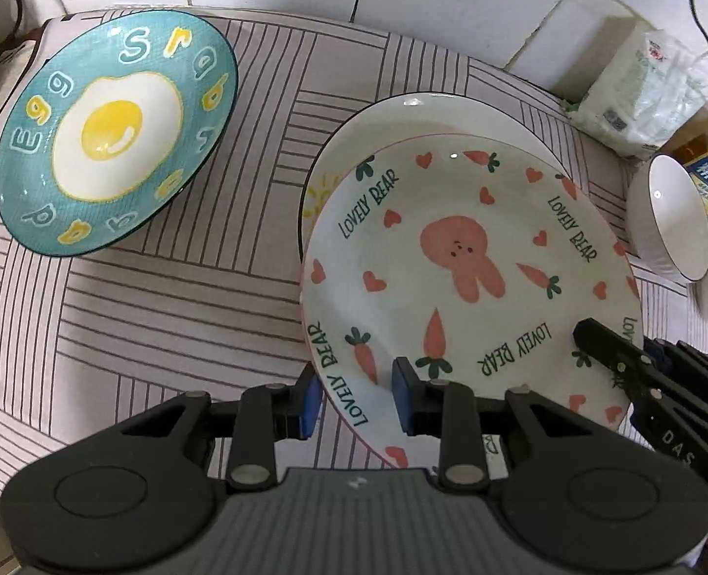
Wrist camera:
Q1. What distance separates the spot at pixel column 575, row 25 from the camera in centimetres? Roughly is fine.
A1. 22 centimetres

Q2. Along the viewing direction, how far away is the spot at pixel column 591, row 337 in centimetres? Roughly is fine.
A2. 17 centimetres

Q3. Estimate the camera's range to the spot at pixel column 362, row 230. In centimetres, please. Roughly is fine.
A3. 17 centimetres

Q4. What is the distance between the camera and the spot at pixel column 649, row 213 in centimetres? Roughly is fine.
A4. 22 centimetres

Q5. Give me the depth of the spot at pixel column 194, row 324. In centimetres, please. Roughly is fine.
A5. 20 centimetres

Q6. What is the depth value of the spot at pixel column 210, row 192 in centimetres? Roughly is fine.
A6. 21 centimetres

